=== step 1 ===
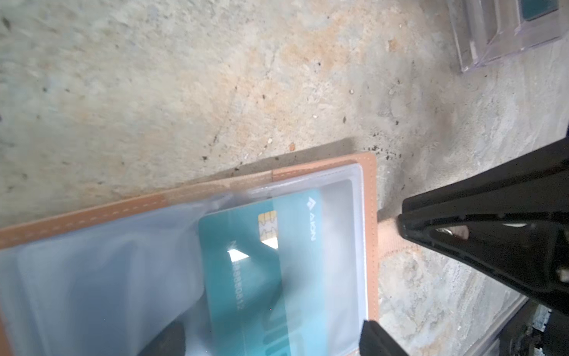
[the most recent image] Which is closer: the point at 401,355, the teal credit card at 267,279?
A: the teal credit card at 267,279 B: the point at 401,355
B
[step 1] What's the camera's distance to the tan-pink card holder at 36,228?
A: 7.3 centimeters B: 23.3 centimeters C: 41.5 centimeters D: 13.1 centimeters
A
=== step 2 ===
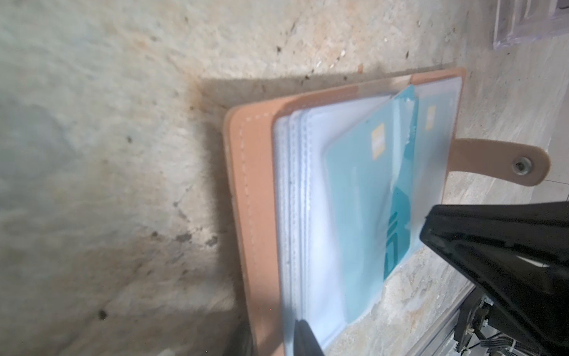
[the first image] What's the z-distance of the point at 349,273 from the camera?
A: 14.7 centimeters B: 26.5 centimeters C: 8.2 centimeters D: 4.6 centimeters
A
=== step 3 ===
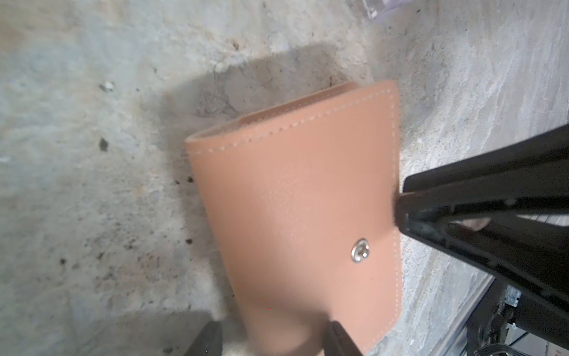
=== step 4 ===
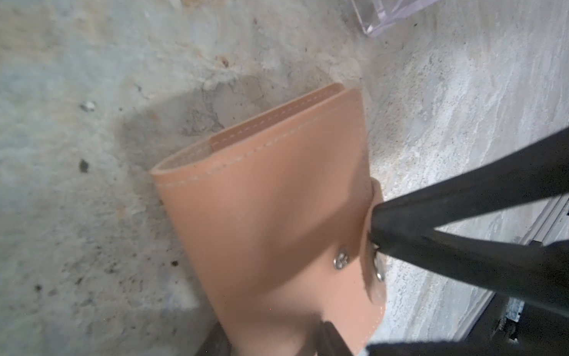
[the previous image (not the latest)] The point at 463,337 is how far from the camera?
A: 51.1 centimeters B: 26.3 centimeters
B
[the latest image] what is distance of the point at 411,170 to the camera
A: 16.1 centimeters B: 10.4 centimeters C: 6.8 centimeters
A
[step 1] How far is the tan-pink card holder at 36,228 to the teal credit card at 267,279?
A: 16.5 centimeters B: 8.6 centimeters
B
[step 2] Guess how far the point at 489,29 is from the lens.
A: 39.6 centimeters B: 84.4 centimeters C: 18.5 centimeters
C
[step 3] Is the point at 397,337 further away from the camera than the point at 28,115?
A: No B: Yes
B
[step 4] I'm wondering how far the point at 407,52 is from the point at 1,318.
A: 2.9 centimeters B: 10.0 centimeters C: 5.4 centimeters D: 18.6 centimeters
D
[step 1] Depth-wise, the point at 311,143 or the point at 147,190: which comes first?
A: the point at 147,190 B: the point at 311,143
A
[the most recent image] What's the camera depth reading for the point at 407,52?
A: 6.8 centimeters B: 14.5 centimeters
B
